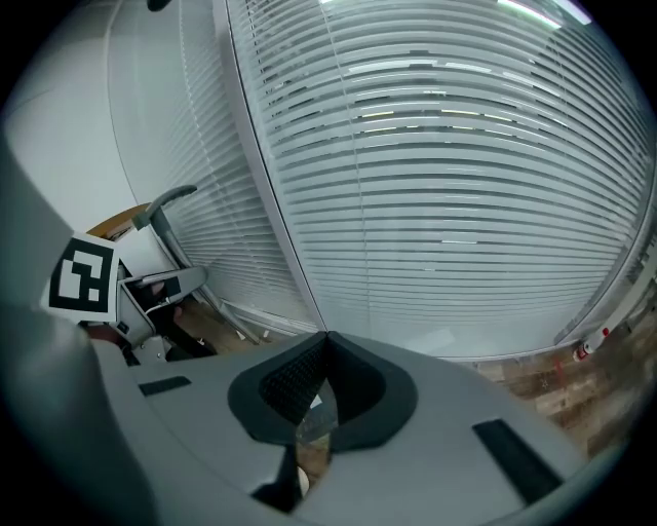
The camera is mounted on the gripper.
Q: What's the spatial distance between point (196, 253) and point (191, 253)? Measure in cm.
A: 6.1 cm
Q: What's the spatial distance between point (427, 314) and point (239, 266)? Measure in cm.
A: 58.7 cm
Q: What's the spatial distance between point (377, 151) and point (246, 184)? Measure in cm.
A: 25.4 cm
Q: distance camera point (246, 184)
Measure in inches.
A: 10.9 in
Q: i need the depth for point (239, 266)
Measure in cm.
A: 49.3 cm
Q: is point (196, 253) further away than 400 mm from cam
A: Yep
